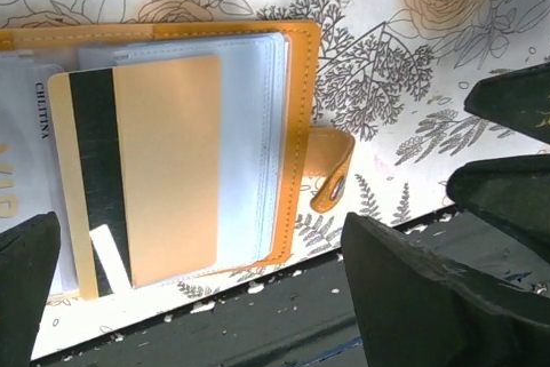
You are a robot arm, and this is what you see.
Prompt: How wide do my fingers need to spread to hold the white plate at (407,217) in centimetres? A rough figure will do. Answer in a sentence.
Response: I don't see the white plate anywhere in the frame.

